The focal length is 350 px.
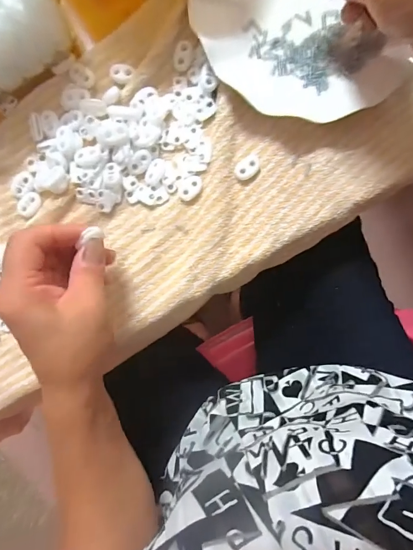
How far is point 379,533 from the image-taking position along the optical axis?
15.7 centimetres

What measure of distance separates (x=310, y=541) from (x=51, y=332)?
185 millimetres

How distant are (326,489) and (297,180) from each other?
23.3 centimetres

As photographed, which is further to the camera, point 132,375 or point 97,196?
point 132,375

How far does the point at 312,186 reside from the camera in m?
0.306

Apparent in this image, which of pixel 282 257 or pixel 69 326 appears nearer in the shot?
pixel 69 326

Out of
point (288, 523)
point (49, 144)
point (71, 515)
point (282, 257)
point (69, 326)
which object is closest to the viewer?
point (288, 523)

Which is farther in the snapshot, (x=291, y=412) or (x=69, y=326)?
(x=291, y=412)

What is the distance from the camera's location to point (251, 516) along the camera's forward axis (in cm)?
19.2

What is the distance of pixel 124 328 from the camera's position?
0.307 meters

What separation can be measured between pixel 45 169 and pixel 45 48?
0.092 metres

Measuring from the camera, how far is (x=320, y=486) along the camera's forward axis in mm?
186

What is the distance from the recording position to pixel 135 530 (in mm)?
277

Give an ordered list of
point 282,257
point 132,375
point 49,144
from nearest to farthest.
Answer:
point 49,144 < point 282,257 < point 132,375

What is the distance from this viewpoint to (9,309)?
21.4cm

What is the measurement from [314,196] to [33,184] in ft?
0.787

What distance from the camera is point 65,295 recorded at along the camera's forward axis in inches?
9.09

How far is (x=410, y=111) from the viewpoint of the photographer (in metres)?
0.307

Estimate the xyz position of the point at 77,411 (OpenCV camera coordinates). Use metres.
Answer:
(-0.086, 0.093, 0.234)

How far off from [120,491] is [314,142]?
32.8 cm

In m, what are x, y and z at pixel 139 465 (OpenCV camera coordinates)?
(-0.057, 0.163, 0.292)

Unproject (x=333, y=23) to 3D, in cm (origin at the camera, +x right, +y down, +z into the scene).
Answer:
(10.5, -20.7, 30.6)

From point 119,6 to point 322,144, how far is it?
0.222 metres
